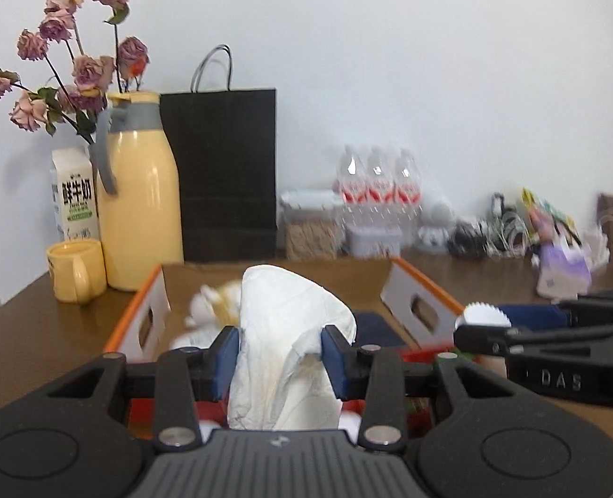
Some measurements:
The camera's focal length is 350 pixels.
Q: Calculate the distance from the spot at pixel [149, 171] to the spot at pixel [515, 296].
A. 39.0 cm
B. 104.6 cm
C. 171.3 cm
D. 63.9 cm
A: D
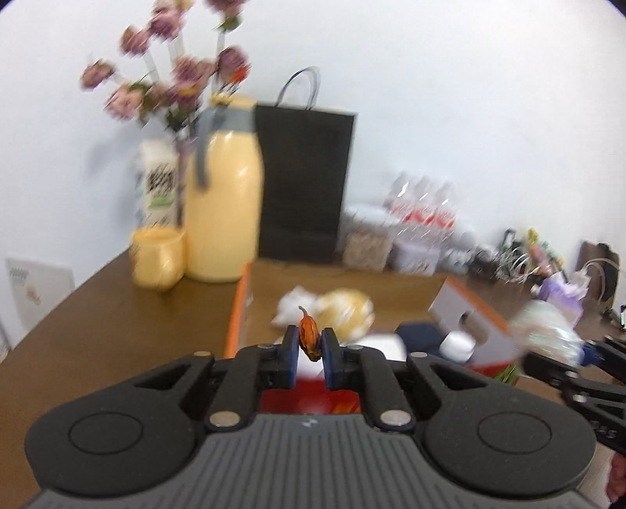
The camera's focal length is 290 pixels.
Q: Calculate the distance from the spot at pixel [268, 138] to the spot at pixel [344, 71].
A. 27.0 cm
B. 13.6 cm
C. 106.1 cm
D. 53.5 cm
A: A
